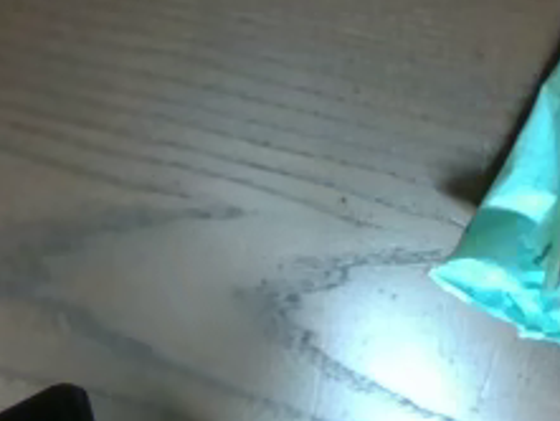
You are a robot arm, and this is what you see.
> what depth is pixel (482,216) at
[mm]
Estimated at 263 millimeters.
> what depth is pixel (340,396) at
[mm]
Estimated at 312 millimeters.
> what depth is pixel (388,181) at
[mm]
Estimated at 282 millimeters.
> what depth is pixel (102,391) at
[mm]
Estimated at 326 millimeters.
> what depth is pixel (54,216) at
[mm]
Estimated at 306 millimeters.
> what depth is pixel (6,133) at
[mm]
Estimated at 299 millimeters.
